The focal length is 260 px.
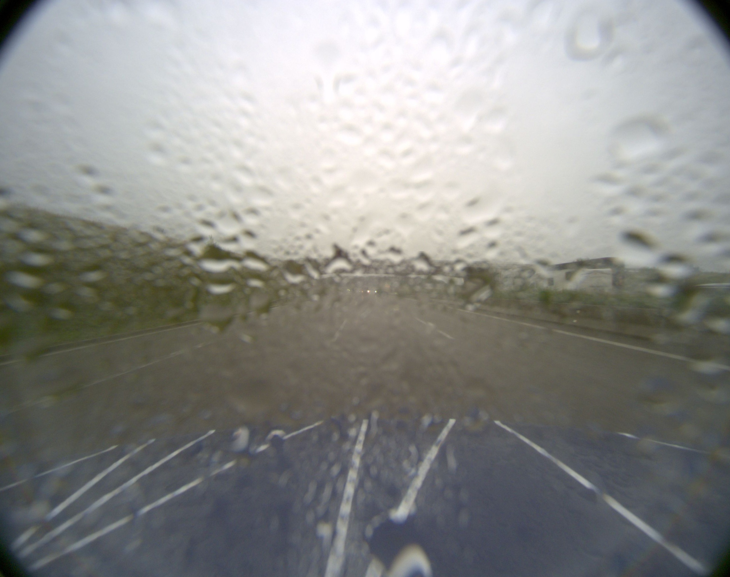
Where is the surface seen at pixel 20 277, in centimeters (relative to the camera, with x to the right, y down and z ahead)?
(-1607, -64, 1190)

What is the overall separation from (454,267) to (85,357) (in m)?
68.2

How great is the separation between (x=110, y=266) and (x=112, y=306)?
5169mm

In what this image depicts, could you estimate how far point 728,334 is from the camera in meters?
5.33

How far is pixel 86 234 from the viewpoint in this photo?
65.5ft

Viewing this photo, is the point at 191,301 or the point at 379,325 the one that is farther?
the point at 191,301

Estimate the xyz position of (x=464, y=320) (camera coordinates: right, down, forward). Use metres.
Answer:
(5.05, 1.49, 13.14)

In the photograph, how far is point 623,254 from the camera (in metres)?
19.1

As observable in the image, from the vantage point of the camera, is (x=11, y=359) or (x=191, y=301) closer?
(x=11, y=359)

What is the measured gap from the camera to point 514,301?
1373 centimetres

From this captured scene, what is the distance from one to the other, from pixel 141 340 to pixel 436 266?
207ft

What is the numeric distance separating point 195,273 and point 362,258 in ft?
146

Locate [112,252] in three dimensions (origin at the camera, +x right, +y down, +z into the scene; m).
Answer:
(-19.75, -3.05, 19.92)

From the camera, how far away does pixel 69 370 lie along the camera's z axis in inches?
235

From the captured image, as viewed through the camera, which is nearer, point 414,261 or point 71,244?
point 71,244

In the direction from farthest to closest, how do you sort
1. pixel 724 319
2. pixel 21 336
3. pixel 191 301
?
pixel 191 301 → pixel 21 336 → pixel 724 319

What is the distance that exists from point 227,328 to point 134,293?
10002 mm

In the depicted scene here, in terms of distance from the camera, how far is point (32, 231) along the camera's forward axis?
16012mm

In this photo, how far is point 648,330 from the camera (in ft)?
22.2

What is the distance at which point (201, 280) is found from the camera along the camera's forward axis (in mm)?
25314

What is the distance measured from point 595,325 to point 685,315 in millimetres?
2193

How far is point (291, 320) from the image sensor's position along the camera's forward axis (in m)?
14.4

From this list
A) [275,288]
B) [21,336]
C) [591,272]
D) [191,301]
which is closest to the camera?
[21,336]
